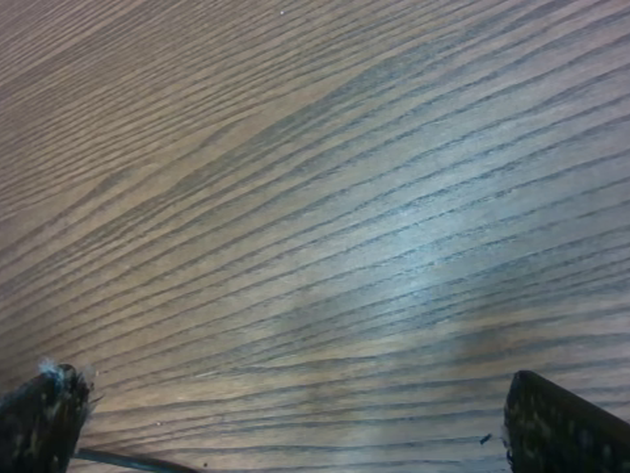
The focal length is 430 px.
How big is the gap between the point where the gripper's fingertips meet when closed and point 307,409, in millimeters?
103

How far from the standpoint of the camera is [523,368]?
0.538ft

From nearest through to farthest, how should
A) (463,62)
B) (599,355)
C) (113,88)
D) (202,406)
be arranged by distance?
(599,355) < (463,62) < (202,406) < (113,88)

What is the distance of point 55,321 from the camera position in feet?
0.789

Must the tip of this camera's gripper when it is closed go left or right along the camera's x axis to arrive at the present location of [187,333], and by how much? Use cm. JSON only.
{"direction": "left", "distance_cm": 6.1}

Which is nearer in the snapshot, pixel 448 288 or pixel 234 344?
pixel 448 288

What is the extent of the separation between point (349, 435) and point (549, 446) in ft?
0.372

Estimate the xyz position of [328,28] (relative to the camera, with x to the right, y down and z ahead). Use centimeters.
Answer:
(0.7, -10.1, 20.6)

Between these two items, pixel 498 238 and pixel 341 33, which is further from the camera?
pixel 341 33

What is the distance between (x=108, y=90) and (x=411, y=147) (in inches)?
7.15

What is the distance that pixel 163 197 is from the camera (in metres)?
0.226

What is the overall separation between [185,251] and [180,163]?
0.155ft

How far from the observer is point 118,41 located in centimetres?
24.9

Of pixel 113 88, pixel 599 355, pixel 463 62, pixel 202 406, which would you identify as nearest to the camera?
pixel 599 355

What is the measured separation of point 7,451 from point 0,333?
23.7 cm

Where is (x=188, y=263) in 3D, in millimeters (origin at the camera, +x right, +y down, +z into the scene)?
(-65, 14, 216)

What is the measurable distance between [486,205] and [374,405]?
9.5 centimetres

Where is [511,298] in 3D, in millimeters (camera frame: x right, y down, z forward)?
(77, 24, 168)

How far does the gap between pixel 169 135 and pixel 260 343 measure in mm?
121

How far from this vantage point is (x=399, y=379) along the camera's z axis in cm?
17.8

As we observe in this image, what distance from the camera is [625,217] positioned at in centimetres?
15.9

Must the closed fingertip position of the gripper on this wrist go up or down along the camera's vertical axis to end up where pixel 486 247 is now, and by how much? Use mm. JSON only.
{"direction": "up", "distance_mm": 30}

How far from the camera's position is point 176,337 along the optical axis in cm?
21.4

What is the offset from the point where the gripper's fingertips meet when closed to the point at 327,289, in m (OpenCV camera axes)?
(0.009, -0.011, 0.097)

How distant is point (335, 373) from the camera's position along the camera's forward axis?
18.7 cm

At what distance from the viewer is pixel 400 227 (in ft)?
0.606
